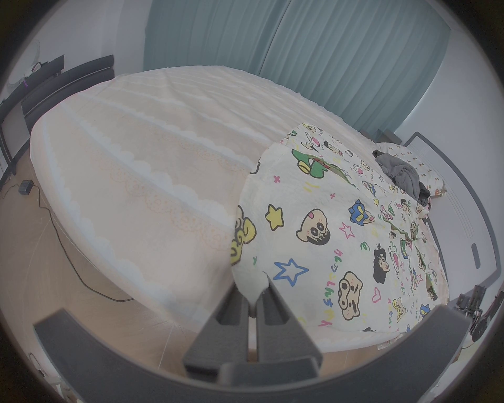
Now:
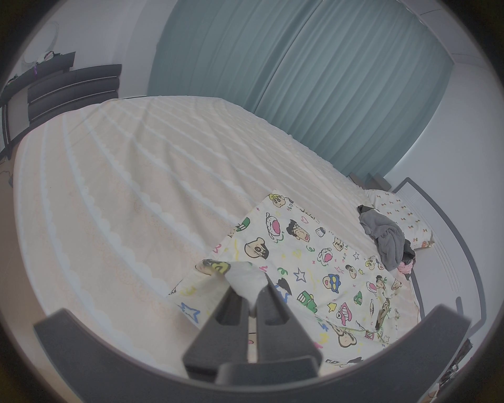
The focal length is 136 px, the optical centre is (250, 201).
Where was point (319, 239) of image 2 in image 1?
[349, 157]
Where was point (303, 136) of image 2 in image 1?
[310, 95]
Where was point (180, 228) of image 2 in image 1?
[245, 130]
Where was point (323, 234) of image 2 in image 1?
[351, 155]
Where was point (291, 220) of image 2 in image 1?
[325, 141]
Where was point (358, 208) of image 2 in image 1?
[373, 153]
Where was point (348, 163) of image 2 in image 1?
[357, 119]
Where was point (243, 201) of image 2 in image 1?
[283, 124]
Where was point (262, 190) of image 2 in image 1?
[294, 121]
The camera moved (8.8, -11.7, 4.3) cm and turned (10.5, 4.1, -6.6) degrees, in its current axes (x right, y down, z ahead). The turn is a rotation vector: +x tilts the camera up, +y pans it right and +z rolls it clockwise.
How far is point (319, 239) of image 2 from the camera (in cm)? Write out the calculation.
In image 1: (349, 157)
Lens distortion: too large to triangulate
Depth ~ 29.8 cm
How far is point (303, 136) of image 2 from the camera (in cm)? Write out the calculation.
In image 1: (310, 95)
Lens distortion: too large to triangulate
Depth ~ 128.1 cm
